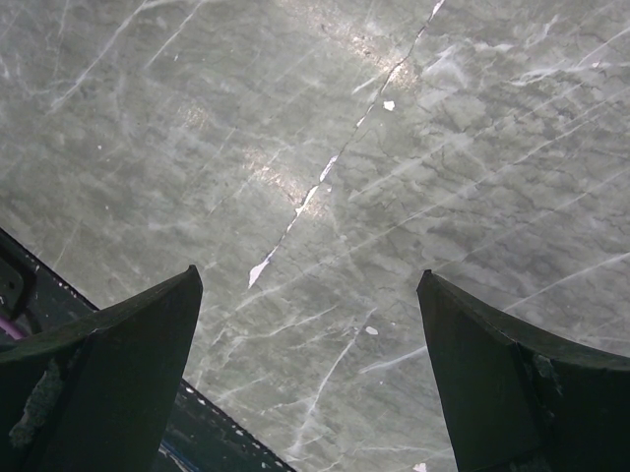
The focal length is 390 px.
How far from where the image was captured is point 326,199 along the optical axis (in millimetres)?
246

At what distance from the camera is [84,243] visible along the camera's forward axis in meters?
0.303

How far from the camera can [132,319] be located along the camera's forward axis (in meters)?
0.098

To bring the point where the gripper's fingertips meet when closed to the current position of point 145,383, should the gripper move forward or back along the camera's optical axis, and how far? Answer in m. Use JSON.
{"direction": "back", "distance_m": 0.045}

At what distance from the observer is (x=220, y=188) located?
263 mm

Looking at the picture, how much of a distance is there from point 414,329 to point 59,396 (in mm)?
210

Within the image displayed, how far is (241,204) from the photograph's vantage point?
26.1cm

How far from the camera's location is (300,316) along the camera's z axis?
26.8cm

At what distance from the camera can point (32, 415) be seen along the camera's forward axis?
0.065 m

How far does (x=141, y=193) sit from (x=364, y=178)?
16.3 centimetres

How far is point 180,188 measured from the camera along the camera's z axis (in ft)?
0.888

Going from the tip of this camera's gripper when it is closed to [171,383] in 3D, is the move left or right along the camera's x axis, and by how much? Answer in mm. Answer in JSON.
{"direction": "left", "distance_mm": 43}

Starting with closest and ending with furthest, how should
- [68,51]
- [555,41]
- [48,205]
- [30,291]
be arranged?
[555,41]
[68,51]
[48,205]
[30,291]

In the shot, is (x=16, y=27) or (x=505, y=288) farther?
(x=16, y=27)

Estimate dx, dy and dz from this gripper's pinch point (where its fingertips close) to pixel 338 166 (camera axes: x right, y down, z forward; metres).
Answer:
(0.015, -0.060, 0.090)

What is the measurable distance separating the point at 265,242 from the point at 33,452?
19.7 cm

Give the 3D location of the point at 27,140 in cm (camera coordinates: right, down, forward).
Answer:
(-22.9, -7.3, 29.6)

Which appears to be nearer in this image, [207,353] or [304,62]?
[304,62]

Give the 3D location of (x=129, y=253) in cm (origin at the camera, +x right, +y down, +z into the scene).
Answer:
(-14.7, 1.5, 29.4)

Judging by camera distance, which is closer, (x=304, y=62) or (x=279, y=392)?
(x=304, y=62)

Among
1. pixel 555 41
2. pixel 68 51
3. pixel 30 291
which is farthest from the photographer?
pixel 30 291

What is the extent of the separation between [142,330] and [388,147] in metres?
0.172

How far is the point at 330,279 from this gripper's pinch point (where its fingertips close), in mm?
109

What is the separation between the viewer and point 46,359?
0.069m

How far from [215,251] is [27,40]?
20.5 cm

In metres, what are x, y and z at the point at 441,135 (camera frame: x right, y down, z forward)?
(0.068, -0.057, 0.221)

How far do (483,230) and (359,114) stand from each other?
100mm
